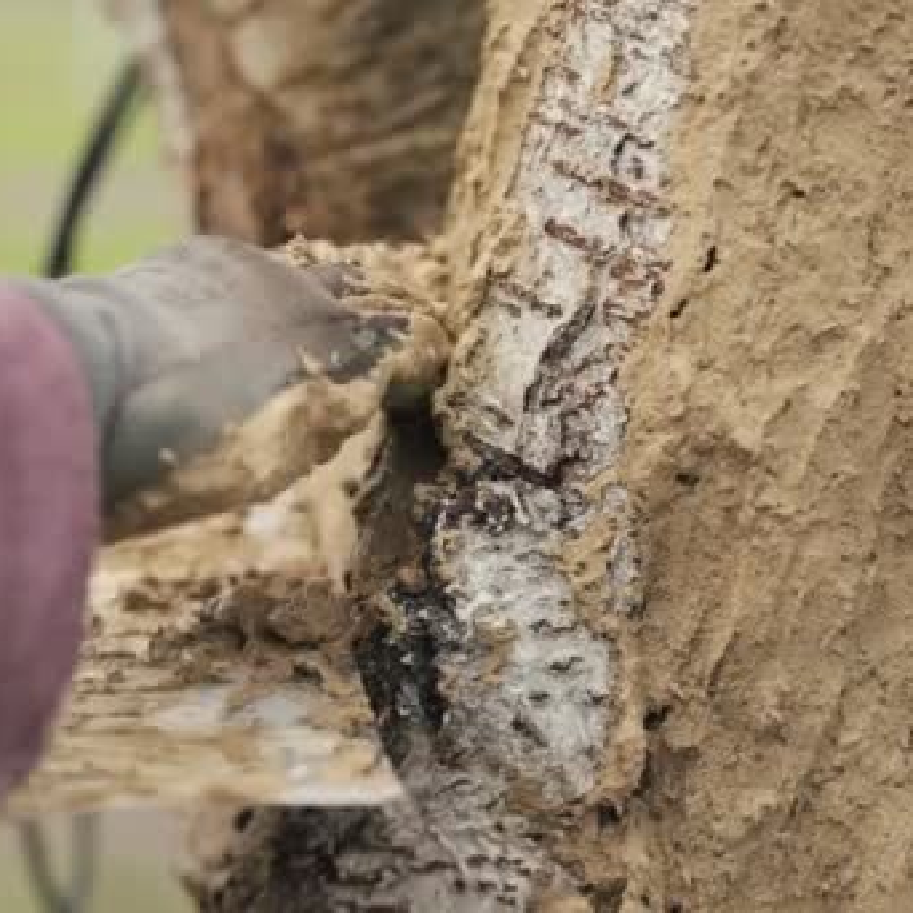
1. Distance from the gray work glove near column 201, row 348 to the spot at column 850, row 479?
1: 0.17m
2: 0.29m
2
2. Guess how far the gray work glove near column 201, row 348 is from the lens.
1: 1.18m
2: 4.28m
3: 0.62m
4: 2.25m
1
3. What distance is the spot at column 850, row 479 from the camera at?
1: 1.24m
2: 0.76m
1
